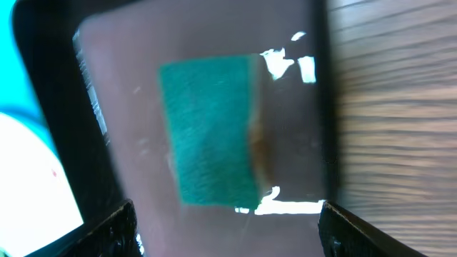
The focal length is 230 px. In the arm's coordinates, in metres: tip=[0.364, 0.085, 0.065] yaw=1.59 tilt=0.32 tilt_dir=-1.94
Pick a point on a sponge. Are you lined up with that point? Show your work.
Sponge: at (211, 86)
Where the gripper would land: (247, 167)
Gap right in the picture ≈ -0.021 m
Gap up in the picture ≈ 0.045 m
Picture right, in the arm's axes = (cos(yaw), sin(yaw)) = (cos(1.59), sin(1.59)) = (-0.019, 1.000)
Picture up, in the arm's axes = (-sin(yaw), cos(yaw)) = (-1.000, -0.019)
Move = gap right × picture right + gap up × picture up = -0.021 × (-0.019, 1.000) + 0.045 × (-1.000, -0.019) = (-0.045, -0.022) m
New position = tip + move = (0.364, 0.085) + (-0.045, -0.022) = (0.319, 0.063) m
Distance to move = √((-0.045)² + (-0.022)²) = 0.050 m
Lined up (within 0.02 m)? 0.050 ≥ 0.02, so no
